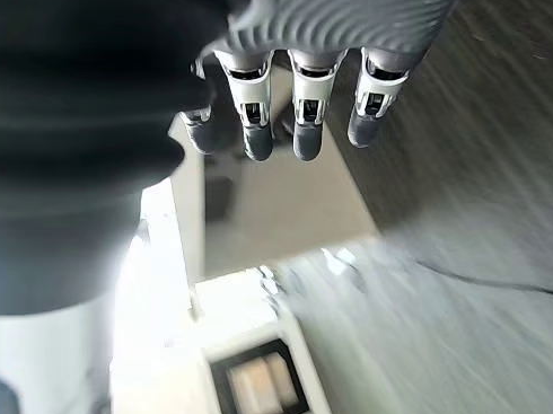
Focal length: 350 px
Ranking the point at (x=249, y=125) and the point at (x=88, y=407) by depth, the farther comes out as the point at (x=249, y=125).
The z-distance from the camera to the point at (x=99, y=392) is 6.9 centimeters.
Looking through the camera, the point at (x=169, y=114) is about 6.4 centimeters away.
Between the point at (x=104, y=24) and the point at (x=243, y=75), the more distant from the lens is the point at (x=243, y=75).
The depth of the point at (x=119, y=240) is 6.6 centimeters.
